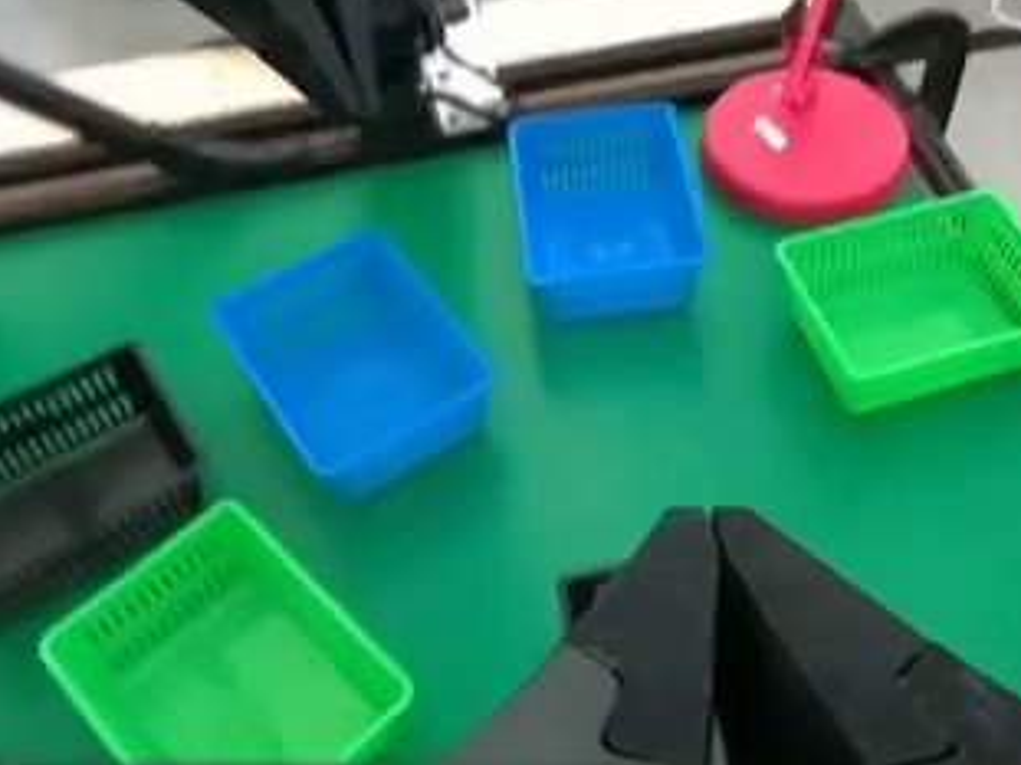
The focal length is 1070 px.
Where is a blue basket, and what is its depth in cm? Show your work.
Position in the image: (359, 359)
Opposite edges: (274, 411), (441, 307)
Apparent span = sqrt((441 - 274)^2 + (411 - 307)^2) = 197 px
Physical span ≈ 12.2 cm
Depth = focal length * physical span / apparent span = 1070 * 12.2 / 197 = 66.3 cm
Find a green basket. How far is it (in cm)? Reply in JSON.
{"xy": [930, 290], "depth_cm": 68.6}
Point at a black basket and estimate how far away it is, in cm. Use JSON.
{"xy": [47, 490], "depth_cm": 61.2}
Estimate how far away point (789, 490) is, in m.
0.605
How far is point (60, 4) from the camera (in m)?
2.393
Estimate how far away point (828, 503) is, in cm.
60.0
